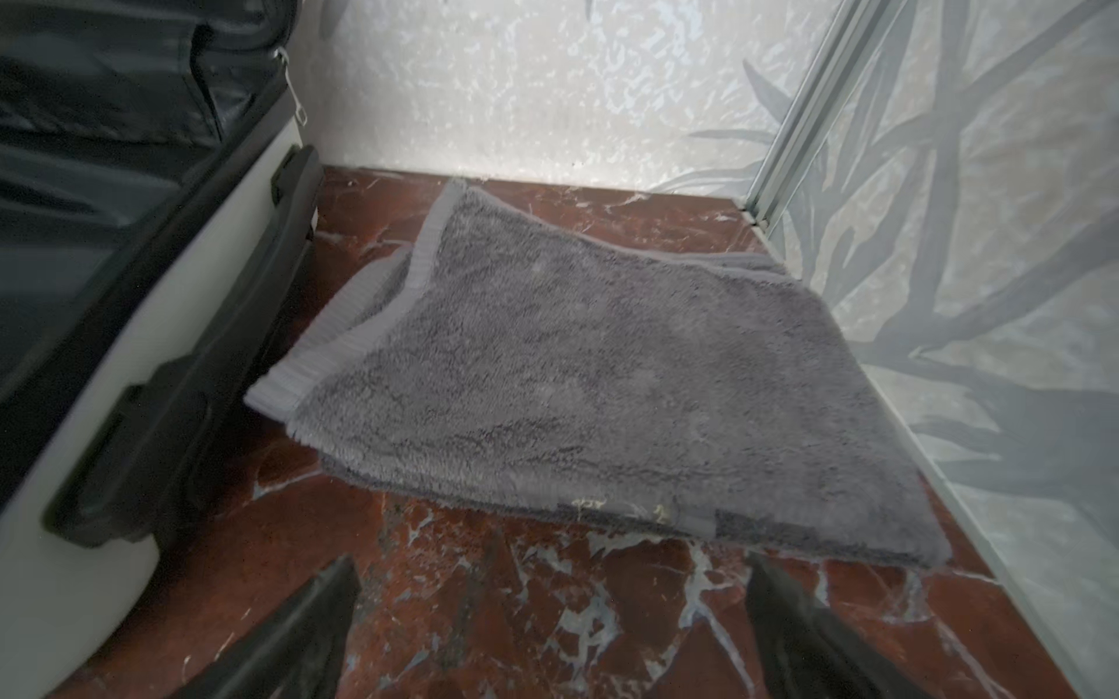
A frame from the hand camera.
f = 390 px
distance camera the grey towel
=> approximately 214 millimetres
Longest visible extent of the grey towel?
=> approximately 329 millimetres
